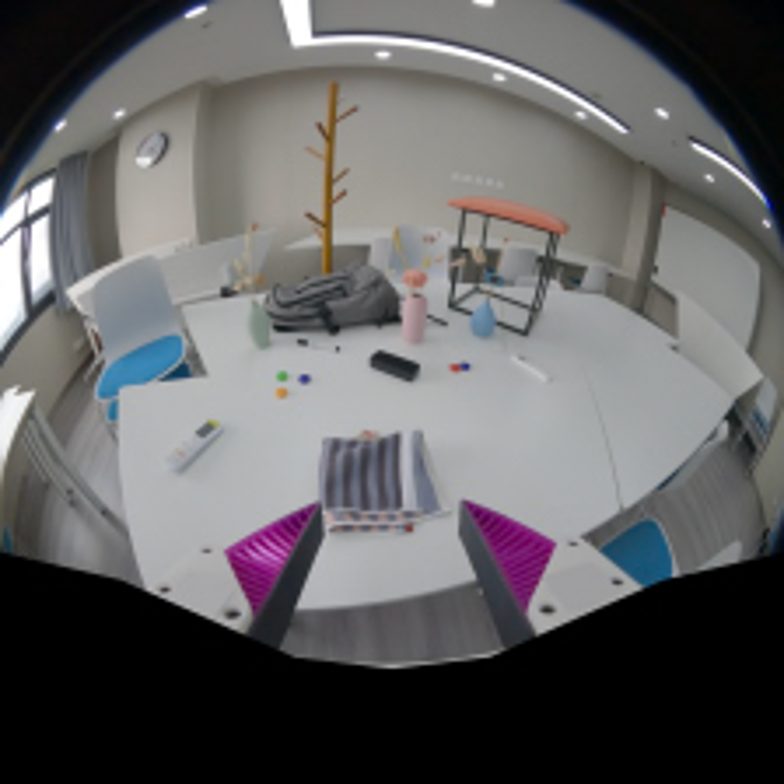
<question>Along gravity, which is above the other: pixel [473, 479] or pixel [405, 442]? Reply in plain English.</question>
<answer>Of pixel [473, 479] and pixel [405, 442], pixel [405, 442] is higher.</answer>
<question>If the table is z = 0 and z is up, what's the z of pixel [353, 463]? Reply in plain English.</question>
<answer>Pixel [353, 463] is 3.3 cm above the table.</answer>
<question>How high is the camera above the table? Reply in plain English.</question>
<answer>The camera is 46.9 cm above the table.</answer>
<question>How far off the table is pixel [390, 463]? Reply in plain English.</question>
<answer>Relative to the table, the height of pixel [390, 463] is 1.8 cm.</answer>
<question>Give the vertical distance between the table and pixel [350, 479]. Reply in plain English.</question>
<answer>Measured up from the table, pixel [350, 479] is at 1.8 cm.</answer>
